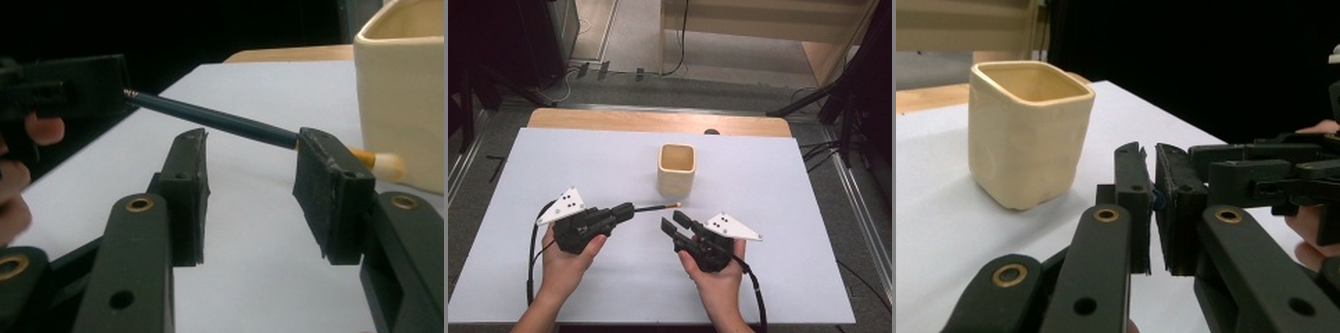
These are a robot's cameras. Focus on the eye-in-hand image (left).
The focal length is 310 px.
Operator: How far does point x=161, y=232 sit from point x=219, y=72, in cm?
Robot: 51.3cm.
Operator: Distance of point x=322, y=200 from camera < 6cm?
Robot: No.
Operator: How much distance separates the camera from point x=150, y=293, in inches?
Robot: 1.8in.
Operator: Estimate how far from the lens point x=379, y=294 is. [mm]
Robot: 72mm.
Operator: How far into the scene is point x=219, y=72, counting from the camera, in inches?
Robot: 21.4in.
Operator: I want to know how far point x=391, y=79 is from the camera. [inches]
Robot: 6.9in.
